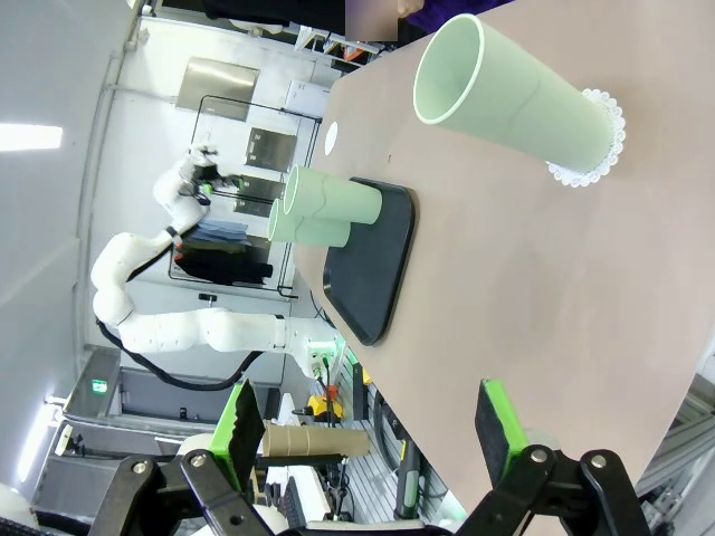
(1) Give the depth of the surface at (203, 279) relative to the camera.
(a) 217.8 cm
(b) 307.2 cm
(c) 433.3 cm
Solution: (c) 433.3 cm
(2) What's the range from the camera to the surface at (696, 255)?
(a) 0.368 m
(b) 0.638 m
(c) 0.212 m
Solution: (c) 0.212 m
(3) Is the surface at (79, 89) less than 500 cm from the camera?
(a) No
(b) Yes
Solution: (b) Yes
